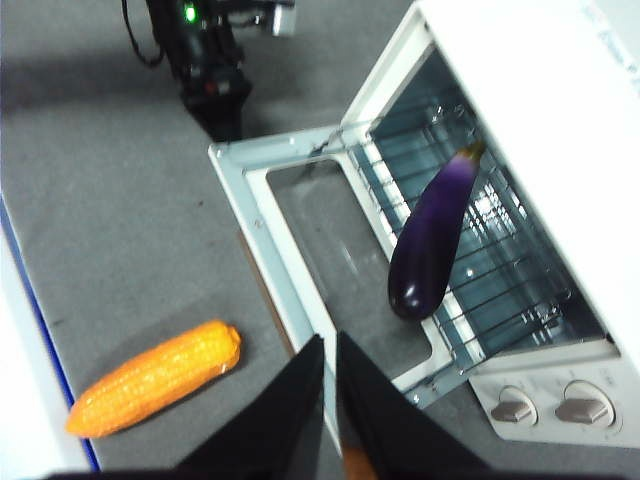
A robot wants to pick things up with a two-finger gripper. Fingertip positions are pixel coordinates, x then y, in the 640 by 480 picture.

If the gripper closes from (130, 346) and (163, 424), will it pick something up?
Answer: Yes

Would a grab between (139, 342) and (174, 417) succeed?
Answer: Yes

